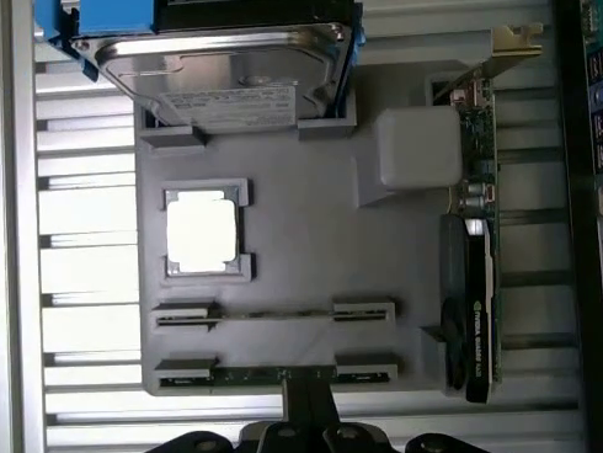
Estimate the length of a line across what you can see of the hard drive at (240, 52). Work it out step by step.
Real size ≈ 10.8 cm
Edge pixels: (75, 58), (356, 49)
Size in pixels = √((356 − 75)² + (58 − 49)²) = 281 px
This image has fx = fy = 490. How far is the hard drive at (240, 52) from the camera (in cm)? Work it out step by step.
Depth = focal length × real size ÷ size in pixels = 490 × 10.8 ÷ 281 = 18.8 cm
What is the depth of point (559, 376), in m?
0.30
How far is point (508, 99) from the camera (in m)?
0.31
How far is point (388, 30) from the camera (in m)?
0.32
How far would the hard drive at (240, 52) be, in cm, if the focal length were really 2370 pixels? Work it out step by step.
Depth = focal length × real size ÷ size in pixels = 2370 × 10.8 ÷ 281 = 91.1 cm
